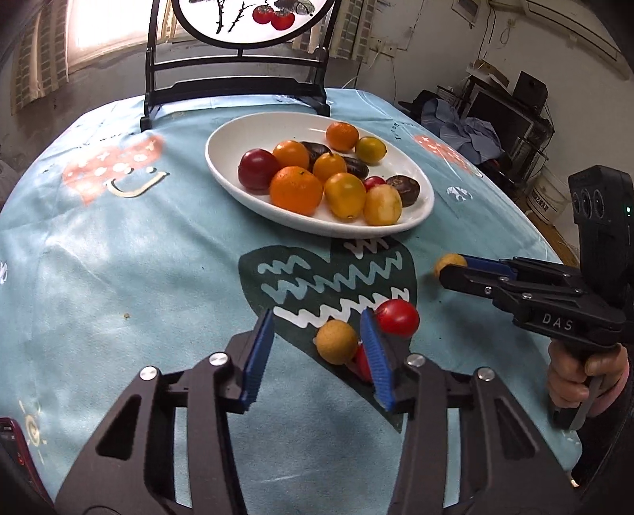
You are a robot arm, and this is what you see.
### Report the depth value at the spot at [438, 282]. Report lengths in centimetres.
20.1 cm

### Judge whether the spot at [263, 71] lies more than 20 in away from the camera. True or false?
true

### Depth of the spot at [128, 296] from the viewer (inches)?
5.1 in

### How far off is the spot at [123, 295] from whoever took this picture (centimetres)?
13.0 cm

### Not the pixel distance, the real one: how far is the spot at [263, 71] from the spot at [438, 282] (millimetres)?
1086 mm

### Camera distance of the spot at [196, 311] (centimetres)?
14.2 cm

